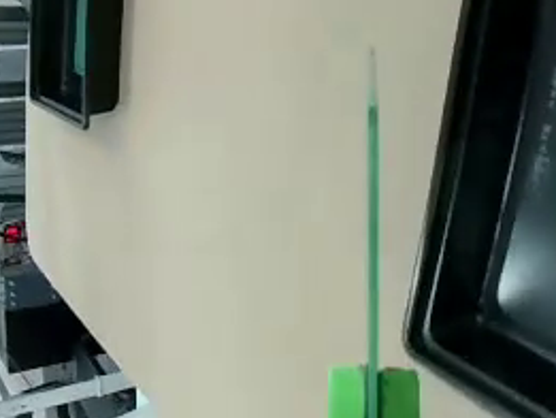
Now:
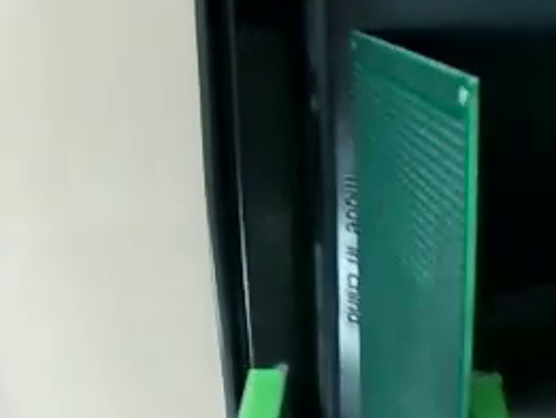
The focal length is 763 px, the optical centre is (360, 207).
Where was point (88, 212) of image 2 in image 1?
[297, 97]
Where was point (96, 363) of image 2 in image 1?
[263, 237]
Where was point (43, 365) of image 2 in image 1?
[200, 243]
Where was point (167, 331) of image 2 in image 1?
[348, 203]
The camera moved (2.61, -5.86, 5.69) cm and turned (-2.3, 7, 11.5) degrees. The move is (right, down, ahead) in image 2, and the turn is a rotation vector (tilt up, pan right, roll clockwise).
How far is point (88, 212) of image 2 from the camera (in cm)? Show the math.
Match in image 1: (297, 97)
Lens distortion: too large to triangulate
Depth ≈ 30.4 cm
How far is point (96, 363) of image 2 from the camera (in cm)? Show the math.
Match in image 1: (263, 237)
Lens distortion: too large to triangulate
Depth ≈ 34.1 cm
